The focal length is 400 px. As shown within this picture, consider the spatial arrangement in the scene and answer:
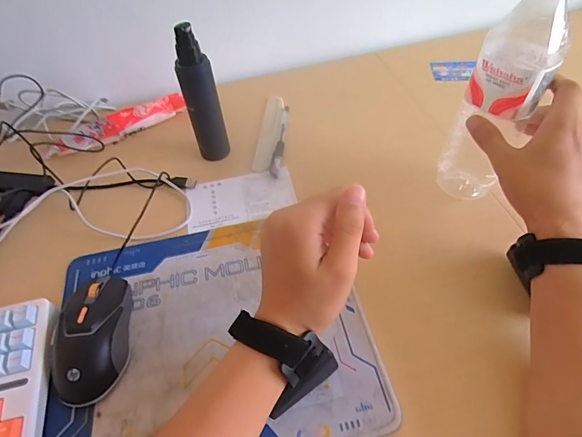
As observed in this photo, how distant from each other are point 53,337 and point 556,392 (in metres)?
0.408

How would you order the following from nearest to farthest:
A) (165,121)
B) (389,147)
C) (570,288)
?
1. (570,288)
2. (389,147)
3. (165,121)

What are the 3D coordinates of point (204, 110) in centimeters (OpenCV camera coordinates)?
(-10.7, -13.3, 49.7)

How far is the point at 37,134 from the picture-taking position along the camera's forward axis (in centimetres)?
58.5

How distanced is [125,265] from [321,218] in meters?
0.267

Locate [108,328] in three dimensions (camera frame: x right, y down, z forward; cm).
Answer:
(-16.5, 9.9, 36.3)

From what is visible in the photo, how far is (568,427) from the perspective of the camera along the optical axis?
0.885ft

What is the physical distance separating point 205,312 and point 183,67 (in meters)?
0.274

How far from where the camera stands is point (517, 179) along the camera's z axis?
351 mm

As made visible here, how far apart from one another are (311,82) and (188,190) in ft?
0.967

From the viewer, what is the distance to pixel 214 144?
1.751ft

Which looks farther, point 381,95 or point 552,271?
point 381,95

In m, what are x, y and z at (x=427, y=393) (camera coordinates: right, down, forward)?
(0.112, 0.144, 0.333)

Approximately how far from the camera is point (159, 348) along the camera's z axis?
37.7 centimetres

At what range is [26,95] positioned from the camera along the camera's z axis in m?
0.596

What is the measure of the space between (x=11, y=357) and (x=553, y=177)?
0.485m

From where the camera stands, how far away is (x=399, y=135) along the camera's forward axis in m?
0.556

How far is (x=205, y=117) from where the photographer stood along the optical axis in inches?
19.81

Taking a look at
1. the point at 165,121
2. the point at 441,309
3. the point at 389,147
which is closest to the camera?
the point at 441,309

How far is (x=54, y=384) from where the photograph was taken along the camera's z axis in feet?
1.141

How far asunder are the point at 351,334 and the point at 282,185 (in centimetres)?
21.0

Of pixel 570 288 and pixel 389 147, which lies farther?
pixel 389 147

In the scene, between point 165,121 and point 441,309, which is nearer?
point 441,309
